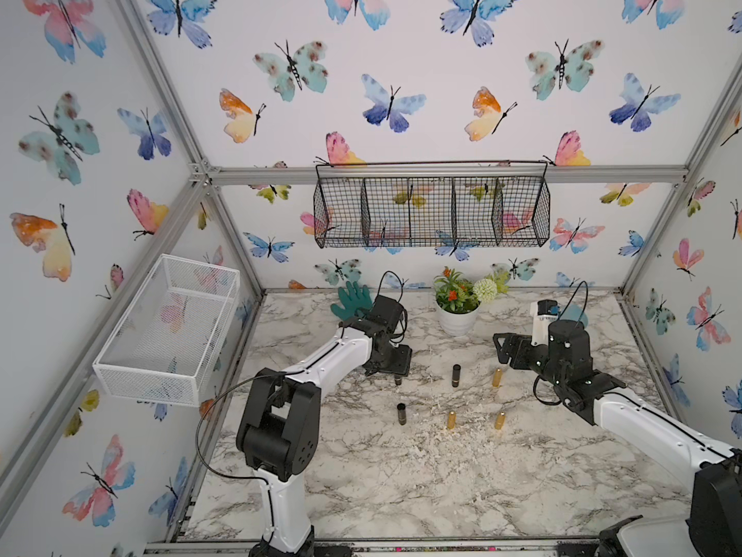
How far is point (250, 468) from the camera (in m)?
0.545
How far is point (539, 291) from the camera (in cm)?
123.1
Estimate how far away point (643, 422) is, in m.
0.539
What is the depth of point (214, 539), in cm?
79.1
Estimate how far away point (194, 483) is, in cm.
90.4
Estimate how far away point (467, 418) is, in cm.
95.7
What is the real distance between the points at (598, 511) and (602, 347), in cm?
45.6
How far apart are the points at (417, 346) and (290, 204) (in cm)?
51.0
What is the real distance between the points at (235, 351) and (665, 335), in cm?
124.3
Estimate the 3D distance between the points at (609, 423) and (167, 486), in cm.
90.8
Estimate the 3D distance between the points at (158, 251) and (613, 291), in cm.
122.1
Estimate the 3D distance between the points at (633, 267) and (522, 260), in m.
0.339
